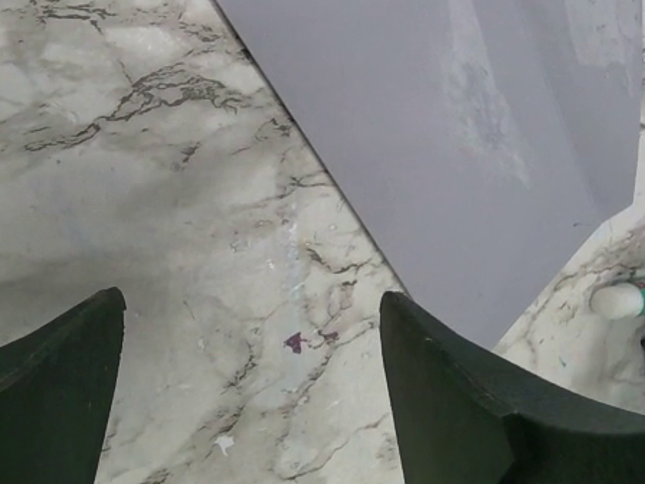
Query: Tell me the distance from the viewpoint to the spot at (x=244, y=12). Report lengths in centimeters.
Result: Somewhere near 17.5 cm.
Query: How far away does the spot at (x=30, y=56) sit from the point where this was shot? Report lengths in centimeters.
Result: About 14.6 cm.
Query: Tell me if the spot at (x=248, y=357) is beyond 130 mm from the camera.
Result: Yes.
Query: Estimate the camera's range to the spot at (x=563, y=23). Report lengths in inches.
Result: 10.2 in from the camera.
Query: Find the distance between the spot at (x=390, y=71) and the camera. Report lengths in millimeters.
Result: I'd say 211 mm.
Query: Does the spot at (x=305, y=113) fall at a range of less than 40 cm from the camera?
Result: Yes.
